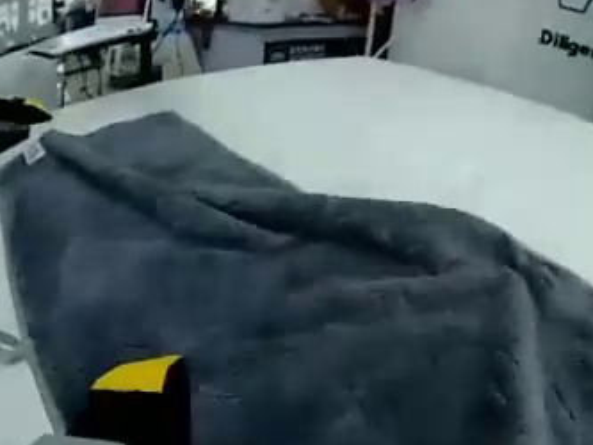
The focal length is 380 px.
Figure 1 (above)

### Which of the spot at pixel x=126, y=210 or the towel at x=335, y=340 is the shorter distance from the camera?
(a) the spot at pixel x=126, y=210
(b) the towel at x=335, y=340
(b)

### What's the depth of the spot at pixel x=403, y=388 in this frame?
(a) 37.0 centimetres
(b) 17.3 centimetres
(b)

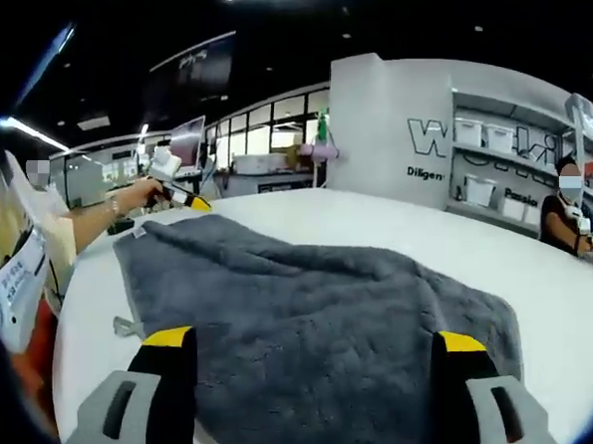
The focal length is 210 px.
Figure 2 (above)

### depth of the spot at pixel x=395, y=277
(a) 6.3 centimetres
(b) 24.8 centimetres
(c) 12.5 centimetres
(b)

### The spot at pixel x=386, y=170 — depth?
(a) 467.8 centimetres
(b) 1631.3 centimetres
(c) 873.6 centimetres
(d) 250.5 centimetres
(d)

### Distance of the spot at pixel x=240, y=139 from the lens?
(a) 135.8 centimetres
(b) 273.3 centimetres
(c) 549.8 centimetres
(c)

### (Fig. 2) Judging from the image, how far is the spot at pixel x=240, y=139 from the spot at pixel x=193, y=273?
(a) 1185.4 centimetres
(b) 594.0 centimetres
(b)

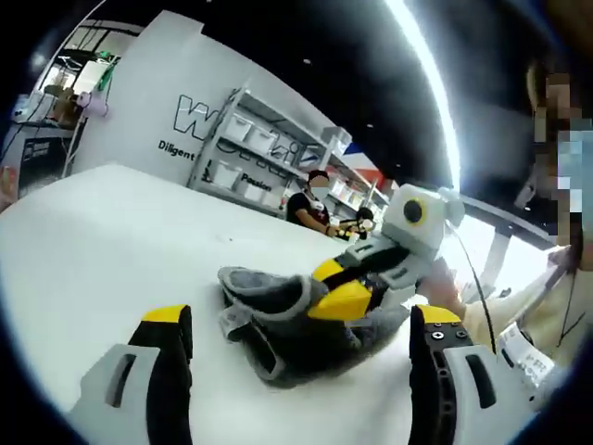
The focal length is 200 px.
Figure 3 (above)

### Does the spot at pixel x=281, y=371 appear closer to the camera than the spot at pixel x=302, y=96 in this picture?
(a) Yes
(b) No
(a)

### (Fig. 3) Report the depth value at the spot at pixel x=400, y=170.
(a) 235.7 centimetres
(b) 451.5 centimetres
(b)

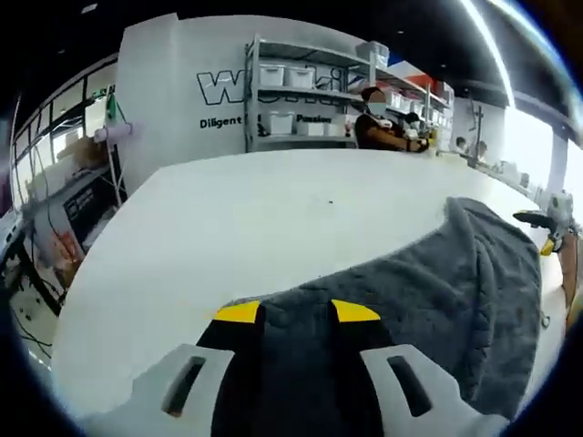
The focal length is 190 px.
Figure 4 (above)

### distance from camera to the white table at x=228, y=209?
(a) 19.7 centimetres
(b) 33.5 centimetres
(b)

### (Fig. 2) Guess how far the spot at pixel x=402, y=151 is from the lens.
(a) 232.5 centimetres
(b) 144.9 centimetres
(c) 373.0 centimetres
(a)

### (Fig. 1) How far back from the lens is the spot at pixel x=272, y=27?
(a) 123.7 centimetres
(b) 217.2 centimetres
(b)

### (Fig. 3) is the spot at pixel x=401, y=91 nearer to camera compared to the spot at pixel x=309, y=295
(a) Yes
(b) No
(b)

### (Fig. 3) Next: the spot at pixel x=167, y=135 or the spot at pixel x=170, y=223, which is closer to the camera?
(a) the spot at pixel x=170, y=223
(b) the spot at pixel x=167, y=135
(a)

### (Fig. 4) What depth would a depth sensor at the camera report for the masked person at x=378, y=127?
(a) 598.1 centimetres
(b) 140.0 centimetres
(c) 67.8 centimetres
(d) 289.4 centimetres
(b)

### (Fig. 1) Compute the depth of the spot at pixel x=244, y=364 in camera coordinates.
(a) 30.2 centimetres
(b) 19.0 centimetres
(b)

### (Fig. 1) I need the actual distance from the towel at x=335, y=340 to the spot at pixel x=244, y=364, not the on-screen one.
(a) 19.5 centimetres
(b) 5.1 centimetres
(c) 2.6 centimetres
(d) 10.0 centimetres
(b)

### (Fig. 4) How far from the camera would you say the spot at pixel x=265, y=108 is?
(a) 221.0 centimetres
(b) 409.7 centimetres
(a)

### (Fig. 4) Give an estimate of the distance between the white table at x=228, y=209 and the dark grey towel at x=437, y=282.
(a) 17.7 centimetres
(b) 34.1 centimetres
(b)

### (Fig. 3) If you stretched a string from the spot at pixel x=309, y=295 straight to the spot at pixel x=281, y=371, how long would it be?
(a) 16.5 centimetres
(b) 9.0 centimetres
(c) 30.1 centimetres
(b)

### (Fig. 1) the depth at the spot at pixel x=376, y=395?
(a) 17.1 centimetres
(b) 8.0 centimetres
(a)

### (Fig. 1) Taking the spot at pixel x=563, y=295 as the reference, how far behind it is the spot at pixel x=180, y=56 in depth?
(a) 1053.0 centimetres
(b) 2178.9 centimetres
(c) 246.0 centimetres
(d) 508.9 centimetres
(c)

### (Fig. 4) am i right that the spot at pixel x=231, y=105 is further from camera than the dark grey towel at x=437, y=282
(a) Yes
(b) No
(a)

